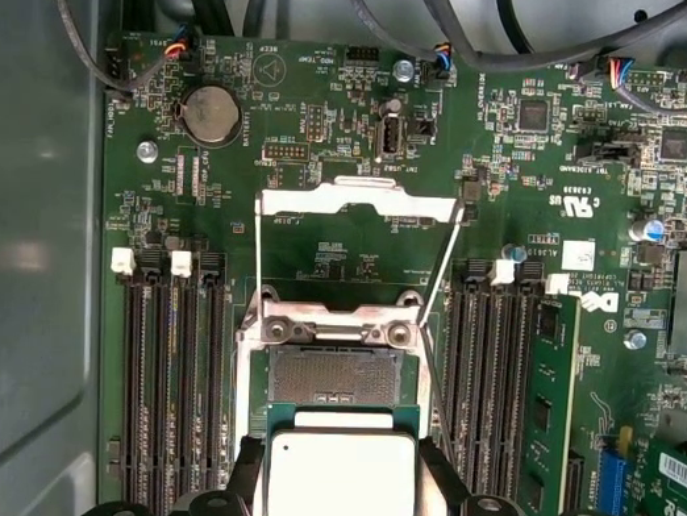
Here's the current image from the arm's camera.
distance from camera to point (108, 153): 7.6 inches.
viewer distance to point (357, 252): 8.0 inches.
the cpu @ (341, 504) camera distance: 5.7 inches.
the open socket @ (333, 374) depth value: 7.9 inches.
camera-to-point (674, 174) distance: 8.5 inches.
